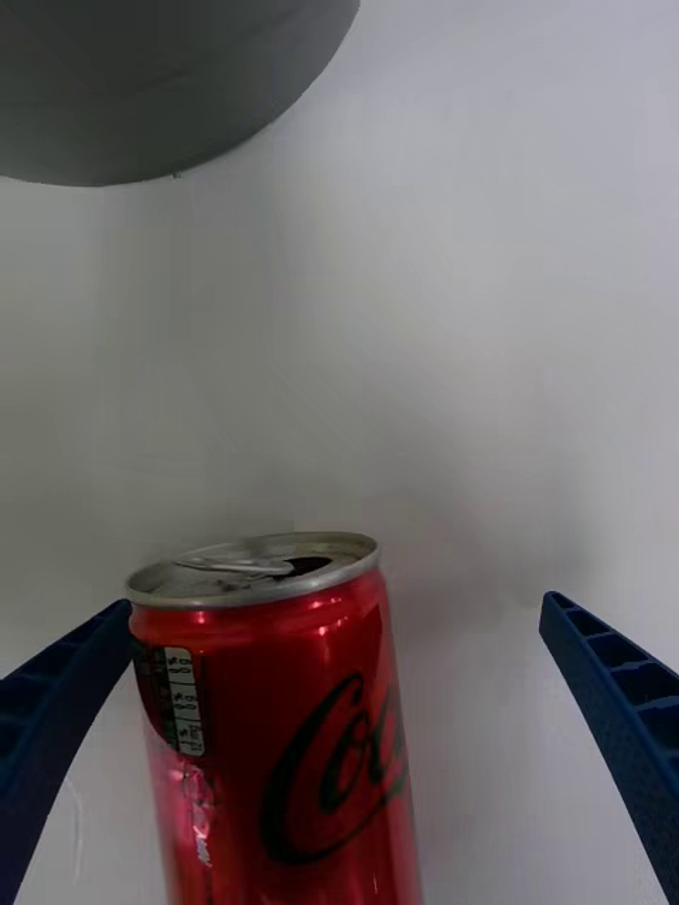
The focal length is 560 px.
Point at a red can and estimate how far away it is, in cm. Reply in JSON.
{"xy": [277, 706], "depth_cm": 9.1}
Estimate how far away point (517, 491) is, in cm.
14.9
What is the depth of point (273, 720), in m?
0.091
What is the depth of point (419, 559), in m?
0.147
